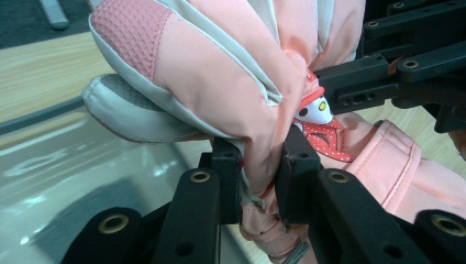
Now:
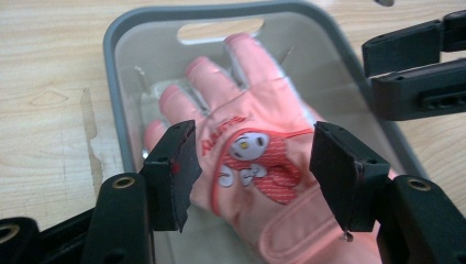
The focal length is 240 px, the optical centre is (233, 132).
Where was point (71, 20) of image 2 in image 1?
out of view
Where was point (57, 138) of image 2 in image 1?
out of view
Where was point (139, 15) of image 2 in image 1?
out of view
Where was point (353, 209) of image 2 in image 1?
on the gripper
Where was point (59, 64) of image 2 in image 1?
out of view
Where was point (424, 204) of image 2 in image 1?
on the gripper
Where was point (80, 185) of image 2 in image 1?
out of view
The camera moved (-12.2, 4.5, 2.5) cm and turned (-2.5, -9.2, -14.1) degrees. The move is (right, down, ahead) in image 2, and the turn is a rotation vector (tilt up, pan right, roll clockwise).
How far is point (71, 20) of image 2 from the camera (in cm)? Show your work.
In image 1: out of view, so can't triangulate
Depth ~ 26.7 cm
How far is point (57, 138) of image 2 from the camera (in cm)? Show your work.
In image 1: out of view, so can't triangulate
Depth ~ 22.0 cm
